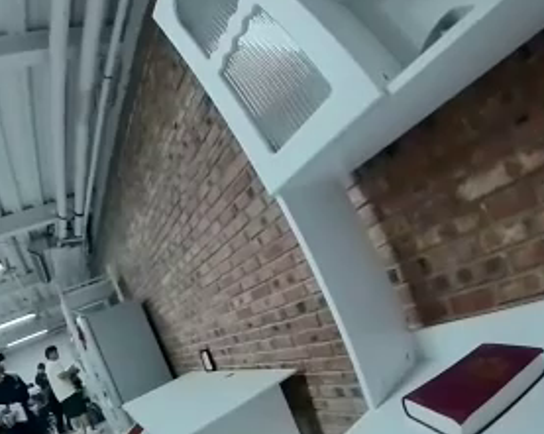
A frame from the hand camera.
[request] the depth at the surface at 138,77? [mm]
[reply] 1535 millimeters
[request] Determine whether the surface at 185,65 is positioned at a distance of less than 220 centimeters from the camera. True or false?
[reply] true
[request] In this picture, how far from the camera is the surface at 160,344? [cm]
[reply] 226 centimeters
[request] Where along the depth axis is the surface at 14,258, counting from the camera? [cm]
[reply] 278 centimeters
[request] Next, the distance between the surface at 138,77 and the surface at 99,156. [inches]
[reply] 34 inches
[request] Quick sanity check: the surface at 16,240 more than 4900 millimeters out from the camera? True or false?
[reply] false
